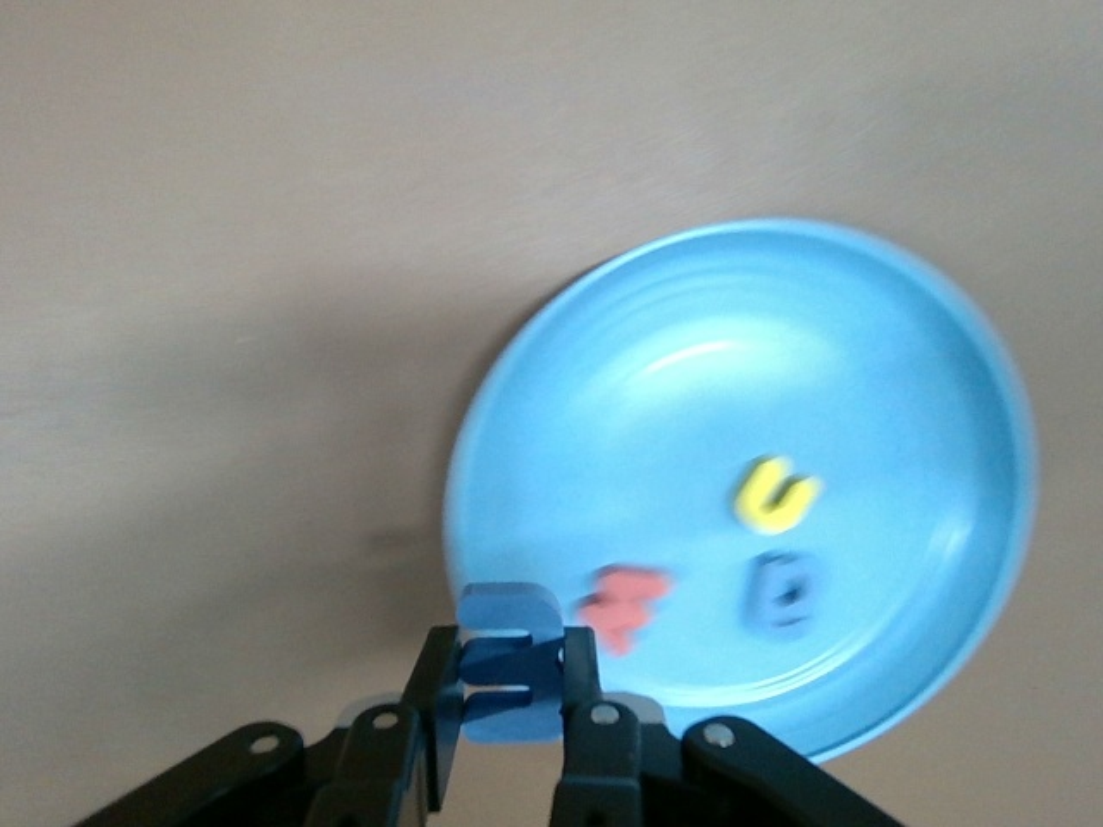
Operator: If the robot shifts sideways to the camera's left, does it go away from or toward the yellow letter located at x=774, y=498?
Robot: Away from.
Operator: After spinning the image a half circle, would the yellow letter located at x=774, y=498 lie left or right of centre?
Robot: Left.
